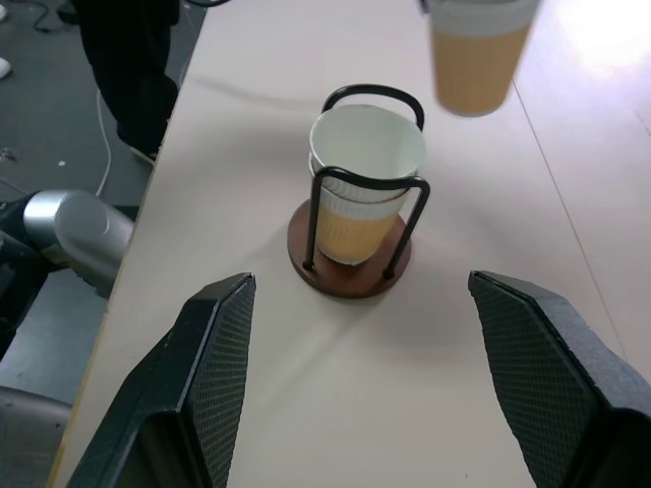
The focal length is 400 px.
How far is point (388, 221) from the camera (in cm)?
26.5
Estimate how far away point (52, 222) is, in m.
0.422
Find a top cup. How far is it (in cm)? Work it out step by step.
Position in the image: (369, 141)
Edge pixels: (310, 132), (421, 132)
Span in pixels = 421 - 310 = 111 px
True span ≈ 7.0 cm
Distance = focal length × true span / span in pixels = 400 × 7.0 / 111 = 25.2 cm
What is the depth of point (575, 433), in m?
0.063
